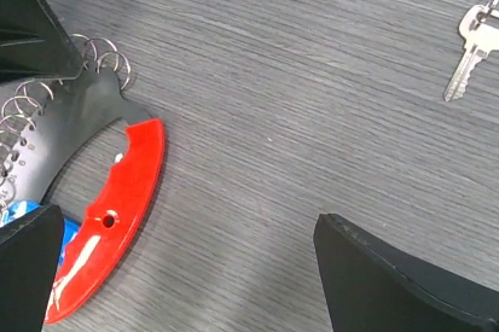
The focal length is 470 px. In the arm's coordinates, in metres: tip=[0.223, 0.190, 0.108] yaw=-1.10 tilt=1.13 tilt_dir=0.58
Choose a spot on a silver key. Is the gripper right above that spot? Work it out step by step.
Silver key: pixel (486, 39)
Spot straight below the gripper: (228, 249)
Error right in the picture: about 0.130 m
Error up in the picture: about 0.101 m
Picture right, in the arm's axes = (cos(yaw), sin(yaw)) = (cos(-1.10), sin(-1.10)) = (0.454, -0.891)
Picture up, in the arm's axes = (-sin(yaw), cos(yaw)) = (0.891, 0.454)
Move = error right * picture right + error up * picture up = 0.130 * (0.454, -0.891) + 0.101 * (0.891, 0.454) = (0.149, -0.070) m
New position = tip + move = (0.223, 0.190) + (0.149, -0.070) = (0.372, 0.120) m
Length of the move = sqrt(0.149^2 + (-0.070)^2) = 0.165 m
Lined up (within 0.02 m)? 0.165 >= 0.02, so no
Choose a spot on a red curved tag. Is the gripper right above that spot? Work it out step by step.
Red curved tag: pixel (115, 214)
Spot straight below the gripper: (228, 249)
Error right in the picture: about -0.057 m
Error up in the picture: about 0.018 m
Picture right, in the arm's axes = (cos(yaw), sin(yaw)) = (cos(-1.10), sin(-1.10)) = (0.454, -0.891)
Picture up, in the arm's axes = (-sin(yaw), cos(yaw)) = (0.891, 0.454)
Move = error right * picture right + error up * picture up = -0.057 * (0.454, -0.891) + 0.018 * (0.891, 0.454) = (-0.010, 0.059) m
New position = tip + move = (0.223, 0.190) + (-0.010, 0.059) = (0.213, 0.249) m
Length of the move = sqrt((-0.010)^2 + 0.059^2) = 0.060 m
Lined up (within 0.02 m)? 0.060 >= 0.02, so no
